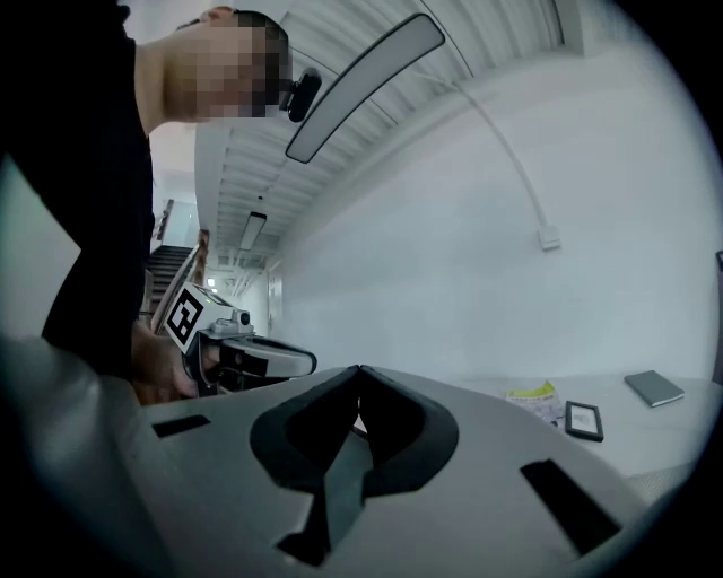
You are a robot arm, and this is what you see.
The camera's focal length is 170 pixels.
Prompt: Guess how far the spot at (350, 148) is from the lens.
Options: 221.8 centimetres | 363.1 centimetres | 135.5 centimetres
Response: 135.5 centimetres

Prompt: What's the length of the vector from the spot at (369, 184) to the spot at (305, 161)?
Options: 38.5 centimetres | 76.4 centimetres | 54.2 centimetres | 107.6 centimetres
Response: 54.2 centimetres

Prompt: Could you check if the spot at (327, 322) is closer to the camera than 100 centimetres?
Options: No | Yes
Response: No

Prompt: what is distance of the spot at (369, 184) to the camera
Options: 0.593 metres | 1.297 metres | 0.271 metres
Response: 1.297 metres

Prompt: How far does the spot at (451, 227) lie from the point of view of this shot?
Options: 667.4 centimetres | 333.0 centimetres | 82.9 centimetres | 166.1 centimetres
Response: 82.9 centimetres

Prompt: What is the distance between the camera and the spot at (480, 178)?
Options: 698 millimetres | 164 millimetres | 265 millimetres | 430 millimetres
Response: 698 millimetres

